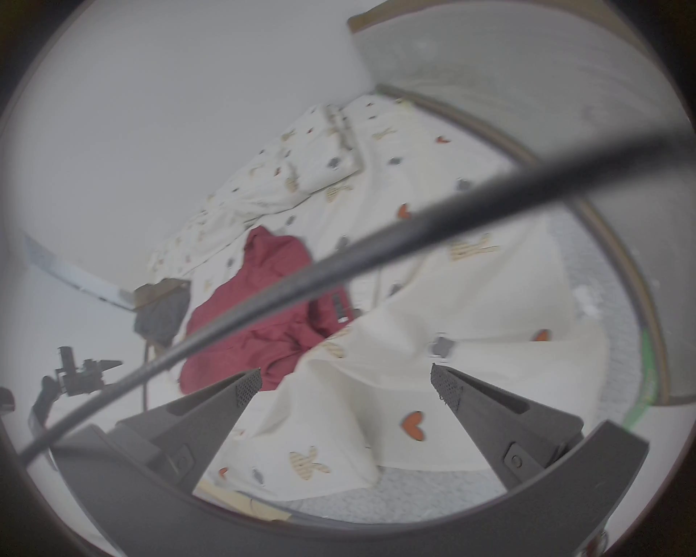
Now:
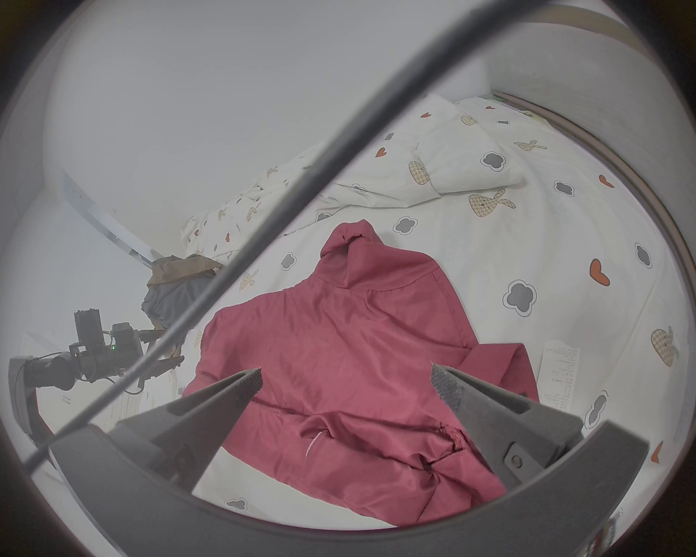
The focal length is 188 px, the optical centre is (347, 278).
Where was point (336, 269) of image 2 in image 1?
[252, 258]
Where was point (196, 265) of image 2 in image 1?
[168, 285]
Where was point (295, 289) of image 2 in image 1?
[235, 276]
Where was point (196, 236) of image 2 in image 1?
[161, 265]
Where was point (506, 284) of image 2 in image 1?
[335, 239]
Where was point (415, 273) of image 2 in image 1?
[289, 247]
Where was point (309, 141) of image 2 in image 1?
[236, 165]
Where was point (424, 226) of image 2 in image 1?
[300, 218]
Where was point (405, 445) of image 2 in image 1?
[282, 330]
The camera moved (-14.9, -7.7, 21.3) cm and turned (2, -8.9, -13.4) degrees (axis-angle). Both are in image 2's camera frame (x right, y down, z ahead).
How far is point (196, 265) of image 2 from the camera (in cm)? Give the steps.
Match in image 1: (168, 285)
Lens distortion: too large to triangulate
Depth by eye ~ 57.6 cm
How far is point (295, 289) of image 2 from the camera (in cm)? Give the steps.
Match in image 1: (235, 276)
Lens distortion: too large to triangulate
Depth by eye ~ 36.6 cm
